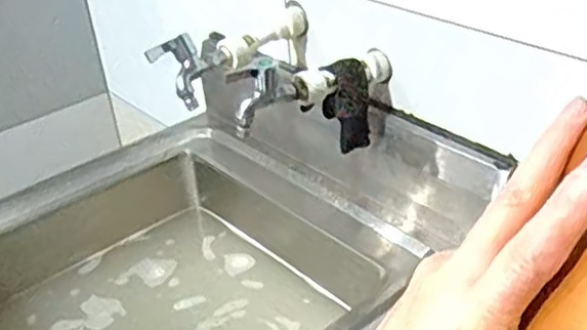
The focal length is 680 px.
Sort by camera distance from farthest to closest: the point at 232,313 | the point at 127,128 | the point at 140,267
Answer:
the point at 127,128 → the point at 140,267 → the point at 232,313

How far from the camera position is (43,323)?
3.200 ft

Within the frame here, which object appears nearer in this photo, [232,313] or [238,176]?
[232,313]

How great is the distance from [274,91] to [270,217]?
0.297m

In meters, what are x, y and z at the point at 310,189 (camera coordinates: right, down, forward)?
(0.026, 0.035, 1.004)

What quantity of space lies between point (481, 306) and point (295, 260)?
78.1 cm

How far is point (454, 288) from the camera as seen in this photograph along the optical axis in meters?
0.258

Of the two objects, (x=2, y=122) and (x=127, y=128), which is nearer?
(x=2, y=122)

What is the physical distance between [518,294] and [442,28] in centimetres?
68.5

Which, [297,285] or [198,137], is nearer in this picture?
[297,285]

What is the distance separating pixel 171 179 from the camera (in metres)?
1.135

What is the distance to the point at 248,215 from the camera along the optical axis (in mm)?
1079

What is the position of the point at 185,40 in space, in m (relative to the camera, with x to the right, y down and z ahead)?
(-0.138, -0.160, 0.881)

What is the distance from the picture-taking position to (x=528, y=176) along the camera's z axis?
0.865 feet

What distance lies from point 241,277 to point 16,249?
325 millimetres

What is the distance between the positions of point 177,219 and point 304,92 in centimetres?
42.5

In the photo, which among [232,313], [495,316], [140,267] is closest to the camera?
[495,316]

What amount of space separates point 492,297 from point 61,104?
1600mm

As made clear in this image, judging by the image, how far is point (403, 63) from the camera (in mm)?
888

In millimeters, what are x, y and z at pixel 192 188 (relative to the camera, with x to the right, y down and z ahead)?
(-173, 39, 1172)

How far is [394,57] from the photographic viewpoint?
89.0 cm

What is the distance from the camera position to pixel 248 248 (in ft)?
3.621

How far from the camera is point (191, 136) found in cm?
116.9
